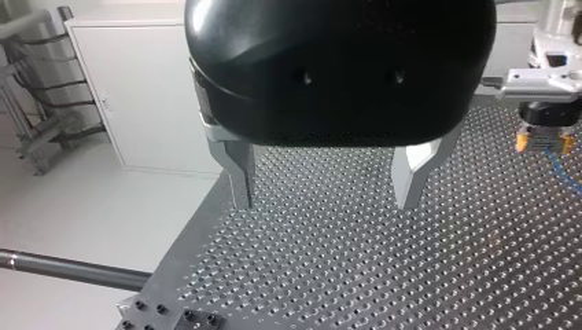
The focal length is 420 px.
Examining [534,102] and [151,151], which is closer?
[534,102]

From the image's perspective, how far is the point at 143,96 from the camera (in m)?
1.767

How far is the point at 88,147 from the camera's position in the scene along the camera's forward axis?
7.455ft

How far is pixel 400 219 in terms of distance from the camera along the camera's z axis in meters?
0.625

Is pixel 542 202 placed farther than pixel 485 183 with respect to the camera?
No

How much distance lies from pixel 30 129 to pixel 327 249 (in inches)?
80.40

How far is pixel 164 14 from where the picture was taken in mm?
1598

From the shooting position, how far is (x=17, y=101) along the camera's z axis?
1987mm

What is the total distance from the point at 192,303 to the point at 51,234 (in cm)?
147.5

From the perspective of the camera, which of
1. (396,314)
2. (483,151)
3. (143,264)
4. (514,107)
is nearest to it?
(396,314)

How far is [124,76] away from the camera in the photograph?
1727 millimetres

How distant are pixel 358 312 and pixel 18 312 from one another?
1.428m

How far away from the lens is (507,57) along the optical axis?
1340 mm

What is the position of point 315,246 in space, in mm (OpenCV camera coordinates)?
(27, 98, 593)

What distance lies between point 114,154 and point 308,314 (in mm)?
1970

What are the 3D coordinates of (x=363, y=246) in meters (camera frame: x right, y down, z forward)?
(0.095, 0.097, 0.586)

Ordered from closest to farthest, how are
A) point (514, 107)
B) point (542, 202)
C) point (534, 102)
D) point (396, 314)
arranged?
point (396, 314)
point (534, 102)
point (542, 202)
point (514, 107)

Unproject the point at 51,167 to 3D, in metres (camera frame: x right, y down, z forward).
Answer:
(-1.250, -0.056, 2.143)

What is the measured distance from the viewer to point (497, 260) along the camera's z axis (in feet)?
1.798

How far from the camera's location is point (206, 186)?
1.909m

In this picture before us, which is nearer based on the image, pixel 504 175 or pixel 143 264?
pixel 504 175

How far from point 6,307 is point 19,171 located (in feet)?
2.994

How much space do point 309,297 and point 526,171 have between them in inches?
17.26
